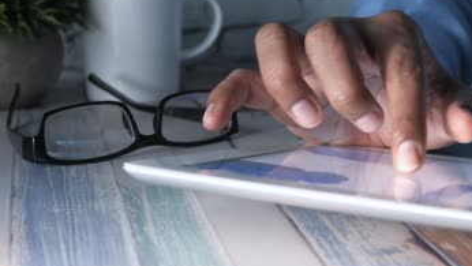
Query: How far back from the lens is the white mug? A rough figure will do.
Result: 957 mm
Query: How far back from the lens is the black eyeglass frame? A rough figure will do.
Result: 799 mm
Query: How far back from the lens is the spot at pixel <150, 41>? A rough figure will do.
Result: 964 mm
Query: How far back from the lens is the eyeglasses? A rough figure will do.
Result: 867 mm
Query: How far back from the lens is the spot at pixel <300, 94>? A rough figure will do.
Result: 709 mm
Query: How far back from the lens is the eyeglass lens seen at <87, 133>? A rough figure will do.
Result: 856 mm
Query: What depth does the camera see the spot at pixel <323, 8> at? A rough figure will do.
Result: 1217 mm
